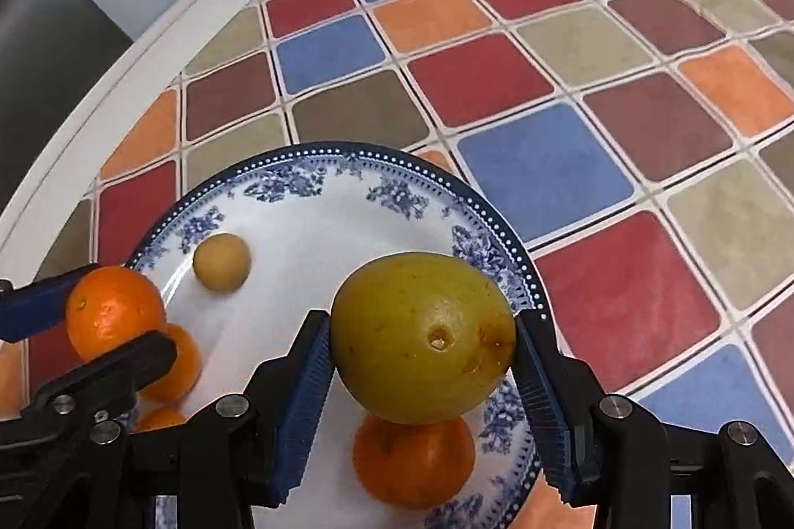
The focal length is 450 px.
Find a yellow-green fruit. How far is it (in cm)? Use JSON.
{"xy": [422, 331], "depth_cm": 10.1}
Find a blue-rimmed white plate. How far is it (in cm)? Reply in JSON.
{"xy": [320, 209], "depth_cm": 21.5}
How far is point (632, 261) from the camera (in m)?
0.184
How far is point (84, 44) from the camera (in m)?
0.555
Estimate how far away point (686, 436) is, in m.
0.071
